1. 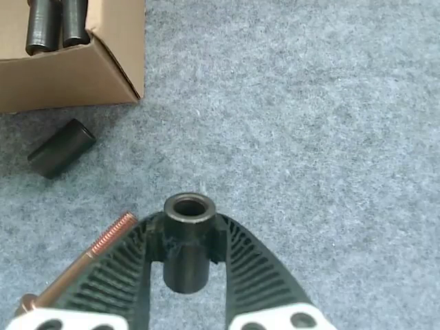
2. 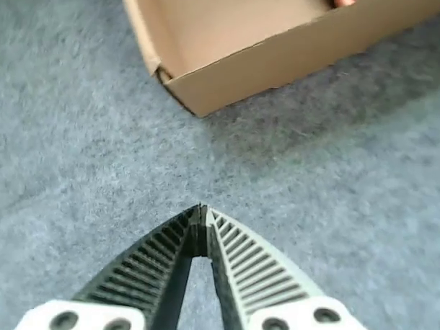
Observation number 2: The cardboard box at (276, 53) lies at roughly 14.2 centimetres from the camera.
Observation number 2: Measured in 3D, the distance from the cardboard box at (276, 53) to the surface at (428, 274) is 12.8 centimetres.
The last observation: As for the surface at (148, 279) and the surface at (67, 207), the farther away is the surface at (67, 207).
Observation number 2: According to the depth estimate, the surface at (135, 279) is 8.7 centimetres from the camera.
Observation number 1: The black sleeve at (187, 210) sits 12.4 centimetres from the camera.
